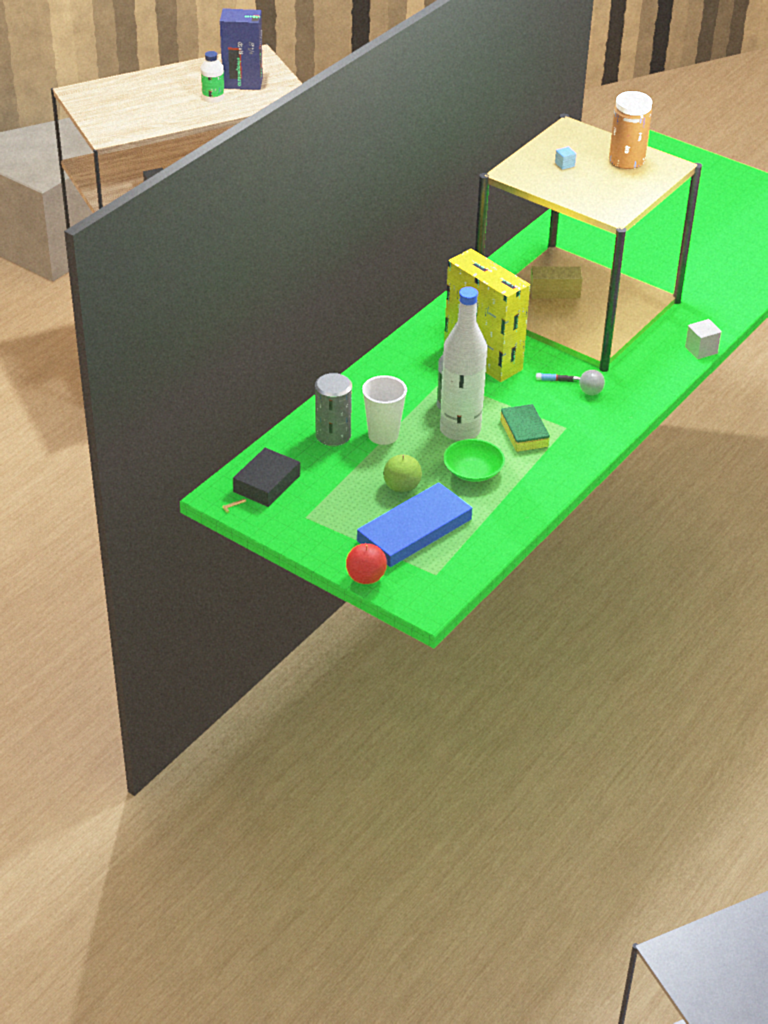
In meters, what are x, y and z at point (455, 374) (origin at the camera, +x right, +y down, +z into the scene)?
(0.127, -0.244, 3.247)

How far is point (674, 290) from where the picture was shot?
12.015ft

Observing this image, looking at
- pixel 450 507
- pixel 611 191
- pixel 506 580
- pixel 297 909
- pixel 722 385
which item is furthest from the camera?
pixel 722 385

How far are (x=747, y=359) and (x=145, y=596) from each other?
2187mm

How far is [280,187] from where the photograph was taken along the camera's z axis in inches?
133.62

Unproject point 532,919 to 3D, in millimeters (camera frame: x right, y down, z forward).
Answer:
(298, 818, 3682)

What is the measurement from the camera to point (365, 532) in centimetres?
311.2

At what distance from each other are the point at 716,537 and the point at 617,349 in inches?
44.88

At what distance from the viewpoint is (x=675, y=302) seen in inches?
144.72

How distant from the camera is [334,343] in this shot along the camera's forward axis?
3.796 m

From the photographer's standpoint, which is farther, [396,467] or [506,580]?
[506,580]

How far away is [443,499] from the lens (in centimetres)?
317.9

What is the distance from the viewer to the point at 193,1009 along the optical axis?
3511 millimetres

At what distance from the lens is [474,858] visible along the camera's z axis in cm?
379.3

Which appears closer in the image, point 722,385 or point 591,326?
point 591,326

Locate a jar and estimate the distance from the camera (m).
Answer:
[630, 130], 3.398 m

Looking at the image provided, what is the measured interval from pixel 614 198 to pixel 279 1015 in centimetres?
166.7

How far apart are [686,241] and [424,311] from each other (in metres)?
0.530
